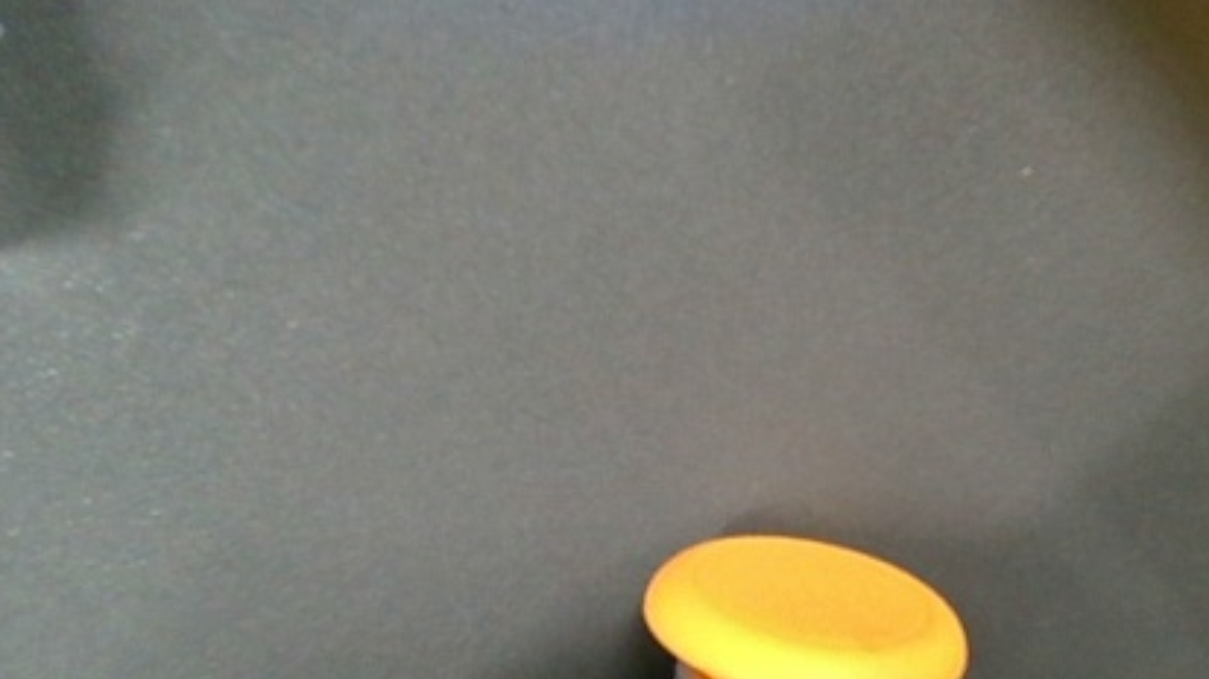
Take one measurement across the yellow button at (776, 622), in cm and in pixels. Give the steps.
Real size ≈ 4.0 cm
Edges: (647, 590), (965, 669)
Apparent size = √((965 - 647)² + (669 - 590)²) = 328 px
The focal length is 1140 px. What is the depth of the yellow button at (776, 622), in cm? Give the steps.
Distance = focal length · real size / apparent size = 1140 · 4.0 / 328 = 13.9 cm
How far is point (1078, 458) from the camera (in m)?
0.156
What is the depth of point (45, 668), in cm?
15.1
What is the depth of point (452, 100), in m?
0.138
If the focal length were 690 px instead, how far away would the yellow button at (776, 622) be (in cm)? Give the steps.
Distance = focal length · real size / apparent size = 690 · 4.0 / 328 = 8.4 cm
